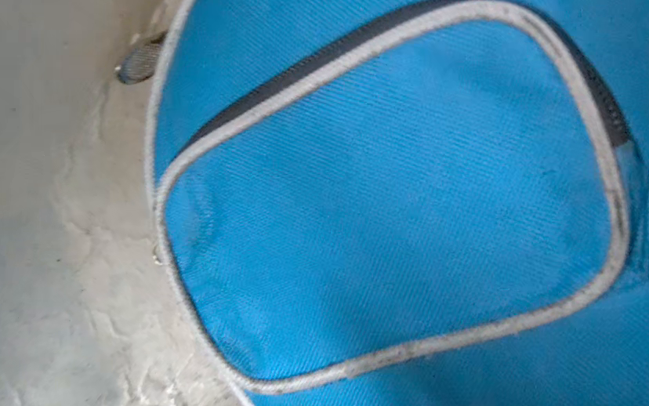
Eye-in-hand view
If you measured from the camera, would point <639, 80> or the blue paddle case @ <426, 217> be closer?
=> point <639, 80>
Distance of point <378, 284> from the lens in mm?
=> 148 mm
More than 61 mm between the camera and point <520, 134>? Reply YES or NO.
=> YES
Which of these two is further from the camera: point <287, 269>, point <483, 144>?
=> point <287, 269>
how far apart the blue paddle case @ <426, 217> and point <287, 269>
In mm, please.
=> 49 mm
